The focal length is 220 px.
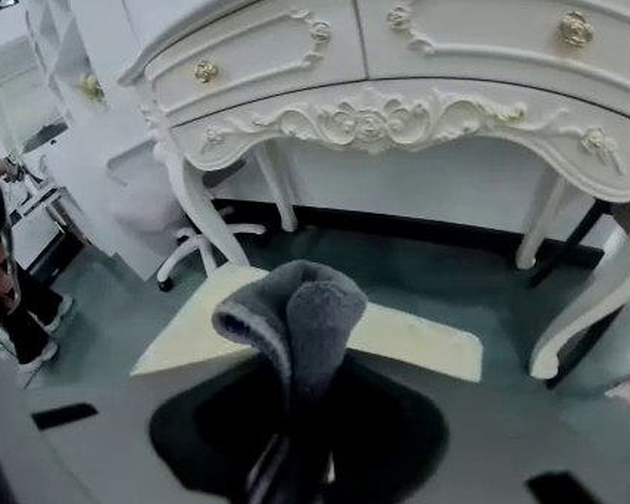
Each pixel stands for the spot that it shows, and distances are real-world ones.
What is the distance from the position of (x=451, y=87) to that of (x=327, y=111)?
0.141 metres

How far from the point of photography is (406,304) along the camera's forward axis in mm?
685

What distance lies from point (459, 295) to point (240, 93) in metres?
0.787

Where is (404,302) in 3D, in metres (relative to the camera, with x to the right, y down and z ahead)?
(0.287, 0.165, 0.690)

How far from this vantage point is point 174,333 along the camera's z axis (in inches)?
9.10

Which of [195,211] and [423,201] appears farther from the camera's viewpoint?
[423,201]

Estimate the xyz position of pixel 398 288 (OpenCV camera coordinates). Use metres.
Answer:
(0.281, 0.123, 0.729)

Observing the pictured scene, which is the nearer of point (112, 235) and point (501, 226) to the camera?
point (501, 226)

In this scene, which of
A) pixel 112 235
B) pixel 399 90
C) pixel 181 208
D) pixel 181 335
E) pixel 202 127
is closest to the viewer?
pixel 399 90

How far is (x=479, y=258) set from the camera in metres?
0.724

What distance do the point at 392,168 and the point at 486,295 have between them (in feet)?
1.702

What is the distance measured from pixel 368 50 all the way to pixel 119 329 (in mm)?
1328

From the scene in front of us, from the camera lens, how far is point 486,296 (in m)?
0.625

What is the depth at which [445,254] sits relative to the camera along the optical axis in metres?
0.775

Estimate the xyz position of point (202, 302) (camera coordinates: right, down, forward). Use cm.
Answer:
(-14.1, 6.6, 25.8)

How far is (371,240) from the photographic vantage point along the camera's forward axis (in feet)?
2.941

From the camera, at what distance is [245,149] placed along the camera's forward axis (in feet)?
1.066

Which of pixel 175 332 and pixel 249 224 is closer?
pixel 175 332

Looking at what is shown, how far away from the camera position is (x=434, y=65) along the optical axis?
0.163 meters

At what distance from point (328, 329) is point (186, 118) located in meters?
0.393

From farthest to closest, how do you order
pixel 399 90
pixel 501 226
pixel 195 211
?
pixel 501 226 > pixel 195 211 > pixel 399 90

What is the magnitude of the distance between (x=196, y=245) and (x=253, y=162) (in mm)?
436

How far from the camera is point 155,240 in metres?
0.969
